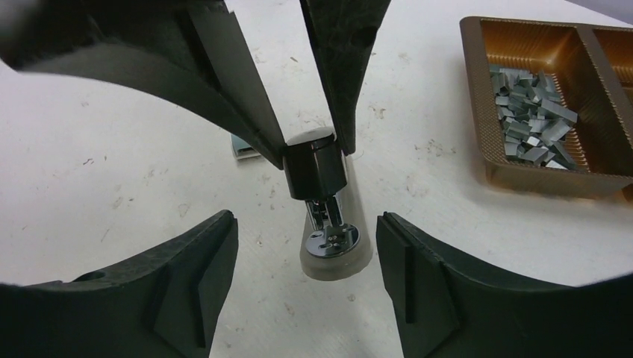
Operator: Between the stapler at (x=328, y=224) and the staples at (x=531, y=115), which is nearer the lens?
a: the stapler
b: the staples
Robot: a
Operator: Between point (x=201, y=315) and point (x=72, y=233), which is nearer the lens?
a: point (x=72, y=233)
b: point (x=201, y=315)
Robot: b
Operator: Between point (x=545, y=43) and point (x=89, y=248), which is nearer the lens?
a: point (x=89, y=248)
b: point (x=545, y=43)
Robot: a
Operator: Between point (x=142, y=272) and point (x=125, y=196), which is nearer the lens?
a: point (x=125, y=196)
b: point (x=142, y=272)
Robot: b
Operator: How far from the stapler at (x=328, y=224) is the brown tray at (x=478, y=112)?
a: 8.5 centimeters
b: 3.9 centimeters
c: 18.4 centimeters
d: 1.8 centimeters
Robot: c
Operator: Estimate depth: the brown tray at (x=478, y=112).
a: 26.5 centimeters
b: 108.8 centimeters
c: 53.7 centimeters
Robot: a
Operator: What's the distance between point (x=142, y=272) and the staples at (x=531, y=115)?
a: 35.6 centimeters
b: 71.4 centimeters
Robot: a
Operator: Distance of point (x=617, y=96) from the lens?
a: 27.4 centimeters
b: 13.2 centimeters
c: 56.7 centimeters
Robot: a
